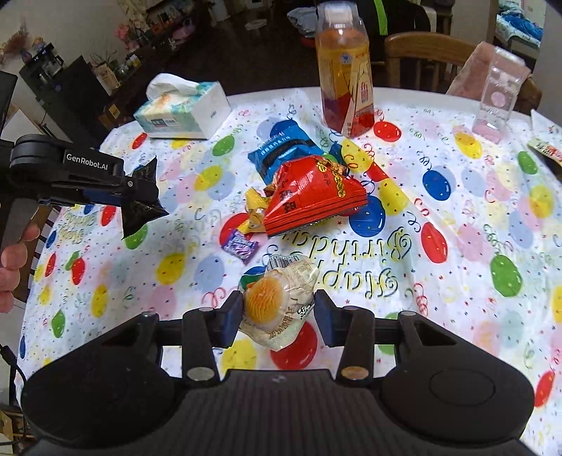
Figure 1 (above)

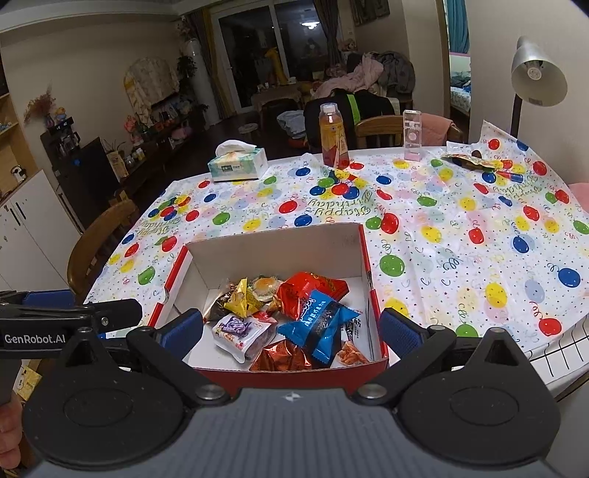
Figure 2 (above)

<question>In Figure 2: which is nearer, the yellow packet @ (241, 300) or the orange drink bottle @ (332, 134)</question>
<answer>The yellow packet</answer>
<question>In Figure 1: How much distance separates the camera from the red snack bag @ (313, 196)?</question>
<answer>Approximately 24.3cm</answer>
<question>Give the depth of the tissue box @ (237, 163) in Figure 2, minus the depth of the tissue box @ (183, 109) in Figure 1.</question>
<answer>40.2cm</answer>
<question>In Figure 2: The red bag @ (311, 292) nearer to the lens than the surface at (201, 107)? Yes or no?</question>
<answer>Yes</answer>
